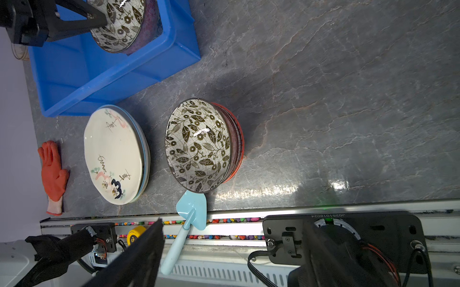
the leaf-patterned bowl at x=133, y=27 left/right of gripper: left
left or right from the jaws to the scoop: left
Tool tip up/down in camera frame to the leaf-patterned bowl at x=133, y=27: up
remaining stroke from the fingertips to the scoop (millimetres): 170
